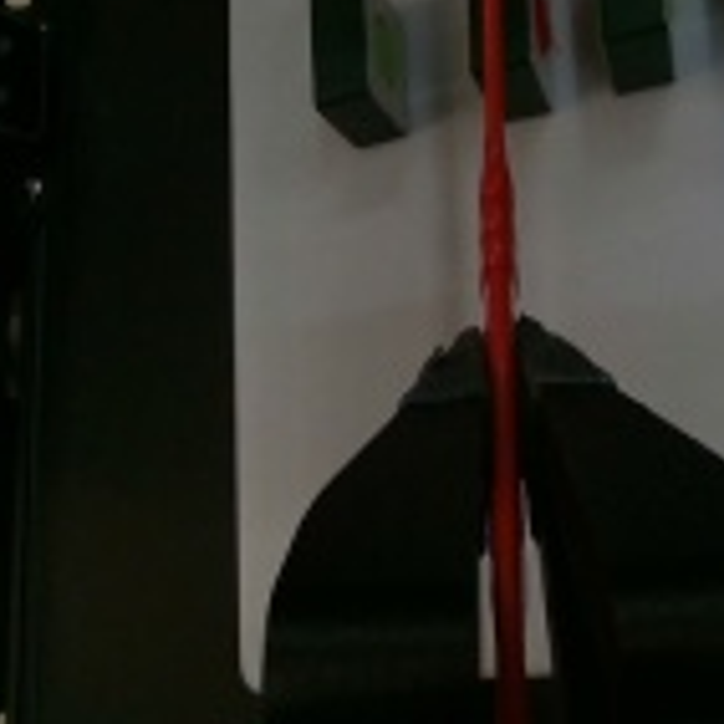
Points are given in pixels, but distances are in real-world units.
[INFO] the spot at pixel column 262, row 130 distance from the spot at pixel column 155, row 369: 3.5 inches
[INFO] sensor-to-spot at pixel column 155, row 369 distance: 13.8 inches
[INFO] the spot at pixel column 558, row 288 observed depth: 10.9 inches
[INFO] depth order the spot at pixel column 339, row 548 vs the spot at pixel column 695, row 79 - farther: the spot at pixel column 695, row 79
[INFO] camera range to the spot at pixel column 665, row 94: 10.4 inches
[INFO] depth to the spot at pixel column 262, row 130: 13.3 inches
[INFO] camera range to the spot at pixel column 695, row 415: 9.9 inches
